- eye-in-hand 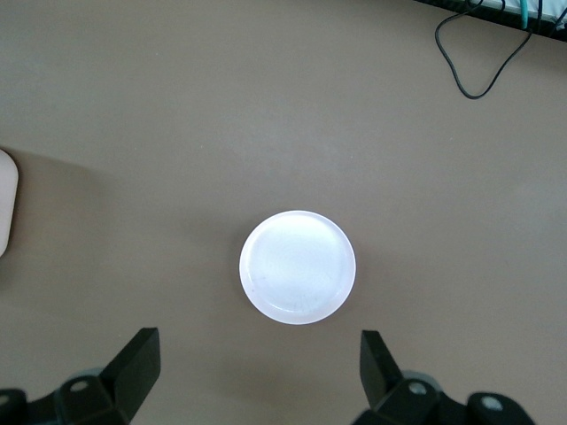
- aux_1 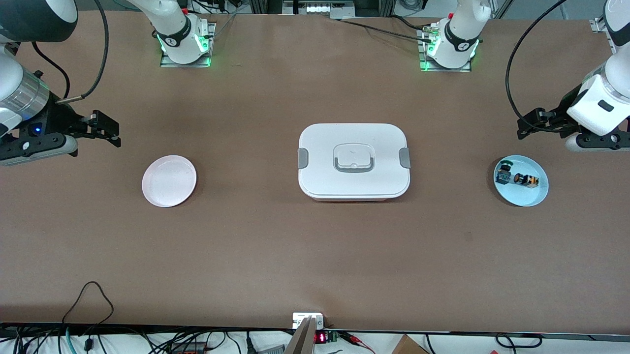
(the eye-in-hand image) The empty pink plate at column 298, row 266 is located 392 millimeters from the end effector's fingertips.
